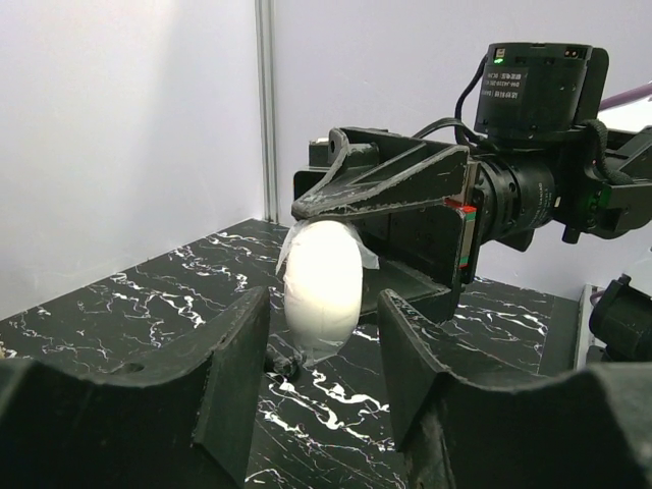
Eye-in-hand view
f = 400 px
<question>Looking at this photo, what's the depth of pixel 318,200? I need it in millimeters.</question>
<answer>About 150 millimeters</answer>
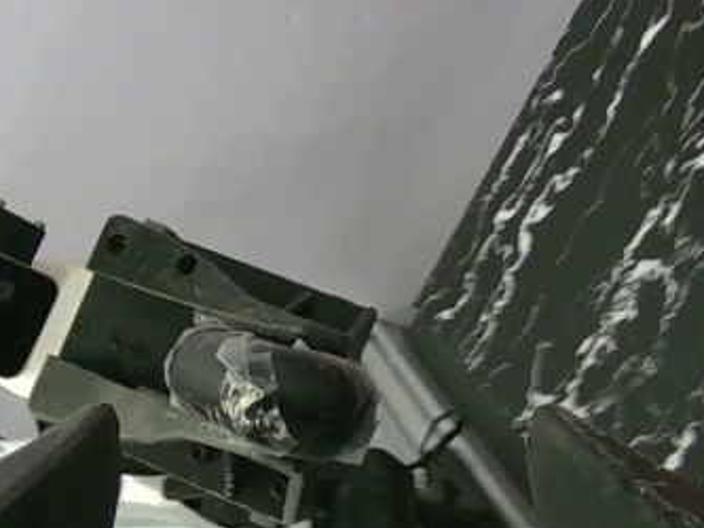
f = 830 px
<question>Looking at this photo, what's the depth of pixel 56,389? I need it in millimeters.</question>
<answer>About 269 millimeters</answer>
